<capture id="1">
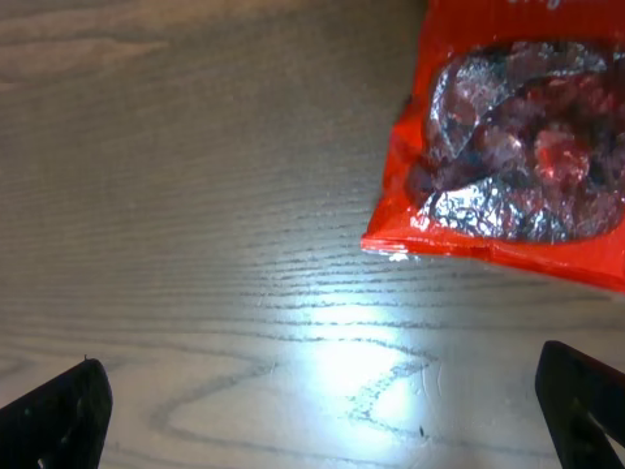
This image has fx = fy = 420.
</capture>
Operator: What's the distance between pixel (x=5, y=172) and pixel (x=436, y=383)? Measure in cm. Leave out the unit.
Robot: 28.5
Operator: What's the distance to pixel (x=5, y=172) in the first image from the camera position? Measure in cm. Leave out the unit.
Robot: 26.1
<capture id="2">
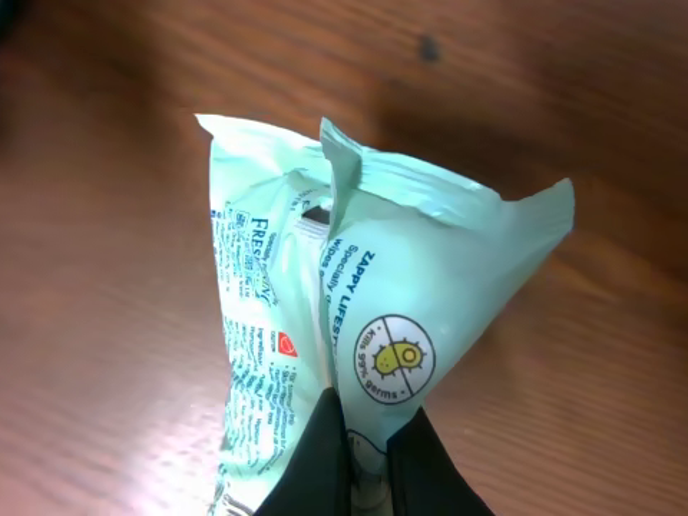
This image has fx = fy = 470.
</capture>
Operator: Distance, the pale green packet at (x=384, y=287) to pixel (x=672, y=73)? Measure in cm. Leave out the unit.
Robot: 22.2
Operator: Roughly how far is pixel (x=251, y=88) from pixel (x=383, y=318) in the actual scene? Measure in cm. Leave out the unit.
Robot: 17.9
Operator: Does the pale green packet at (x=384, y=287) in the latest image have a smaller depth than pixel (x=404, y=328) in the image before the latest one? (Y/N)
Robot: Y.
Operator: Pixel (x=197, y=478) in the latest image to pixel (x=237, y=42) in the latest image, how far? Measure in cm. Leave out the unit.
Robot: 20.3
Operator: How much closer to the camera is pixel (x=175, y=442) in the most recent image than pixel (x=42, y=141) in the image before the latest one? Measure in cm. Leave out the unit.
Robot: 3.7
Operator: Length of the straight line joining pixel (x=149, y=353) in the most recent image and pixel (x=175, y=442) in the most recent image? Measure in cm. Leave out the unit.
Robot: 4.2
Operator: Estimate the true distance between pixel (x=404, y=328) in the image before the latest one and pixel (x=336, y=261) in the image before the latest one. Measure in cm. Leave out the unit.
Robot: 4.9
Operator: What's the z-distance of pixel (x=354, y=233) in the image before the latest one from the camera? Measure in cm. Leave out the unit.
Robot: 21.1
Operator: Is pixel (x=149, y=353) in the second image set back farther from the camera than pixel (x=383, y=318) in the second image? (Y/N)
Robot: Y.
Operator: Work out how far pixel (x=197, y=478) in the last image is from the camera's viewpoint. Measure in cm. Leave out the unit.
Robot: 21.0
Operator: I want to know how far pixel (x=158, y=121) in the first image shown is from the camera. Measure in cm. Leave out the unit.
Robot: 22.5
